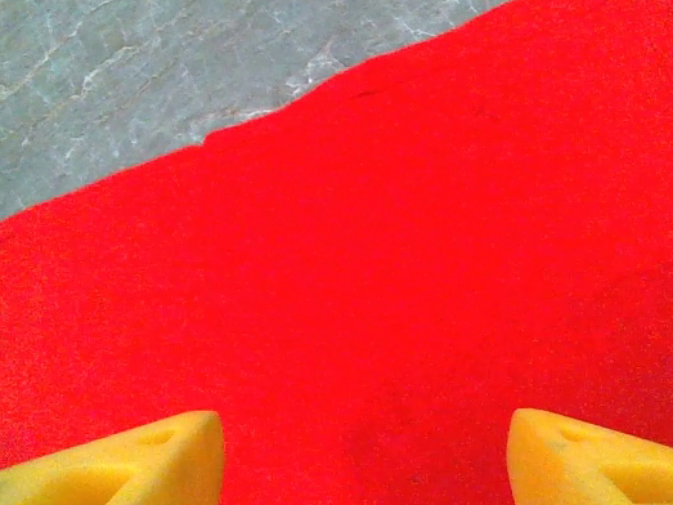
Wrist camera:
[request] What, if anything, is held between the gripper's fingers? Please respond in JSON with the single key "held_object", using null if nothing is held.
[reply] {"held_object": null}
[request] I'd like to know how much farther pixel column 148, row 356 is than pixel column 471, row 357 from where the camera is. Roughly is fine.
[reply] 5 centimetres
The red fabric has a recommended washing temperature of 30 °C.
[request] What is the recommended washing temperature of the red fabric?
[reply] The recommended washing temperature of the red fabric is 30 °C.
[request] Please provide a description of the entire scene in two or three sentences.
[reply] A large piece of plain bright red material, apparently fabric, covers most of the view. A grey, stone-like surface with pale veining is visible at the upper left, and two yellow gripper fingers extend into the frame from the bottom corners.
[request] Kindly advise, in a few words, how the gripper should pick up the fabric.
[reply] Pinch an edge gently and lift slowly.
